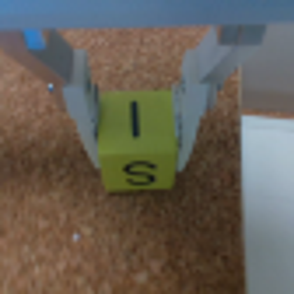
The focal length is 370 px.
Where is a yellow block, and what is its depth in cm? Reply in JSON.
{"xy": [138, 148], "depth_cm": 16.3}
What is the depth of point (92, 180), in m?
0.190
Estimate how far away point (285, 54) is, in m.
0.411
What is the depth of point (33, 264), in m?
0.166
